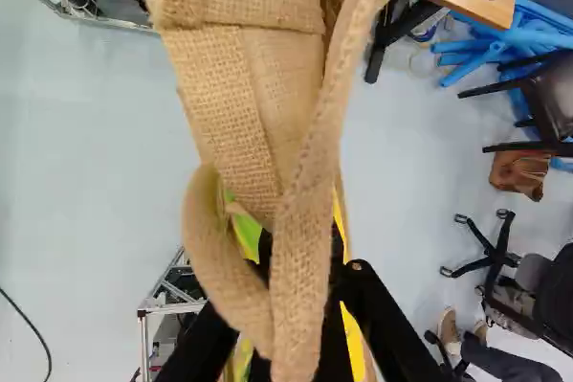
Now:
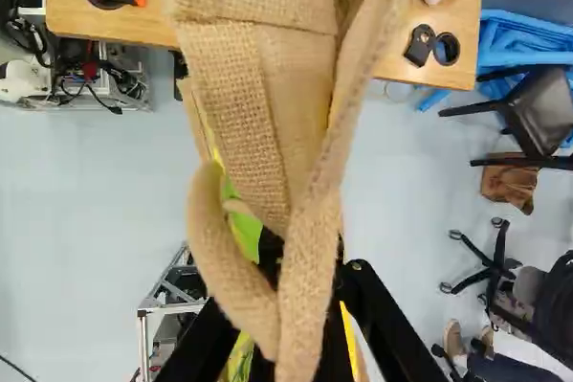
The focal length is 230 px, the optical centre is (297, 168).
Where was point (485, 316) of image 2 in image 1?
[480, 309]
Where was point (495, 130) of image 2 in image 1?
[509, 121]
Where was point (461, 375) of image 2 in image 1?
[453, 365]
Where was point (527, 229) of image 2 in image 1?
[530, 227]
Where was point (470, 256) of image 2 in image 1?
[473, 242]
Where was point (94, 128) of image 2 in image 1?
[123, 49]
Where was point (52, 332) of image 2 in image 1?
[43, 253]
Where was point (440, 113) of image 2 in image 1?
[459, 95]
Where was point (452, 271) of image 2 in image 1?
[454, 256]
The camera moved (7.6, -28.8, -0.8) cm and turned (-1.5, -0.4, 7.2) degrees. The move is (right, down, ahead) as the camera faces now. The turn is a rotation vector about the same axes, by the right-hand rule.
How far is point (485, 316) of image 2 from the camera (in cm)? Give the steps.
Same point in image 1: (480, 309)
Lens distortion: small
Without the rotation = (480, 309) rotated by (1.5, 0.4, -7.2) degrees = (496, 278)
Shift in y = 278 − 316 = -38 px
Pixels from centre = 278 − 168 = 110 px
Depth = (focal length × move down − pixels from centre × move ahead) / shift = (230 × (-28.8) − 110 × (-0.8)) / (-38) = (-6624 − (-88)) / (-38) = -6536 / (-38) = 172.0 cm
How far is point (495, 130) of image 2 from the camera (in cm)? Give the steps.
Same point in image 1: (509, 121)
Lens distortion: small
Without the rotation = (509, 121) rotated by (1.5, 0.4, -7.2) degrees = (505, 88)
Shift in y = 88 − 130 = -42 px
Pixels from centre = 88 − 168 = -80 px
Depth = (focal length × move down − pixels from centre × move ahead) / shift = (230 × (-28.8) − (-80) × (-0.8)) / (-42) = (-6624 − 64) / (-42) = -6688 / (-42) = 159.2 cm
